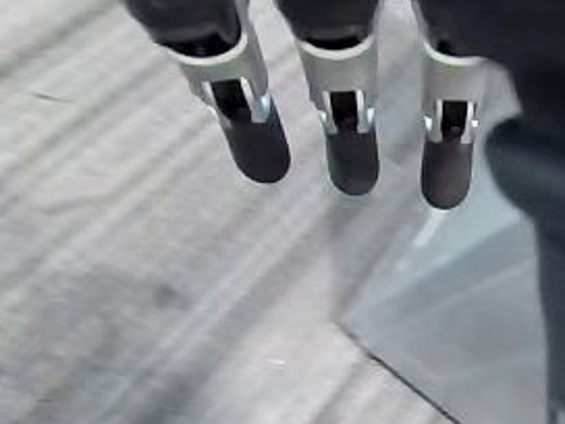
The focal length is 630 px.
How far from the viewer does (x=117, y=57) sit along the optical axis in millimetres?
747

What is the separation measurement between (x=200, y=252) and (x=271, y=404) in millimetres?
167

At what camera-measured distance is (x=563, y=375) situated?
0.068 meters

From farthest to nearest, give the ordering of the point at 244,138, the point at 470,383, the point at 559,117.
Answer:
the point at 470,383, the point at 244,138, the point at 559,117

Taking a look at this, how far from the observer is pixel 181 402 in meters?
0.594

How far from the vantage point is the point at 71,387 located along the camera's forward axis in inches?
23.30

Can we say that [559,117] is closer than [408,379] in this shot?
Yes

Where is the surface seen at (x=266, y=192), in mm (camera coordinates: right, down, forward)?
(-14, -19, 696)

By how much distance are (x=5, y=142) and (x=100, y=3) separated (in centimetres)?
19.2

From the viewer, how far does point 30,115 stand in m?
0.709

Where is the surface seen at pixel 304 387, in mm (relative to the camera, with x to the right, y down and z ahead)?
(19, 172, 611)

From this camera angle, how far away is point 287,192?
0.698 metres

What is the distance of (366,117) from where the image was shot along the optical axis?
15.8 cm

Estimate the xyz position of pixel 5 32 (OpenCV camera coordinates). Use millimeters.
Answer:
(-267, -174, 748)

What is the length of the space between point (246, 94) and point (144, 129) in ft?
1.917

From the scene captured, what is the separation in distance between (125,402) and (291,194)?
263 mm

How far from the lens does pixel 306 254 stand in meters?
0.671

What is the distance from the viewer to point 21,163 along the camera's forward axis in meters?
0.686

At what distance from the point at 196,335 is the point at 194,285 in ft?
0.164

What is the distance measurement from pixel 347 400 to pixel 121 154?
13.17 inches

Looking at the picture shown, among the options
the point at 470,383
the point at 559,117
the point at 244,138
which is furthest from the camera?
the point at 470,383
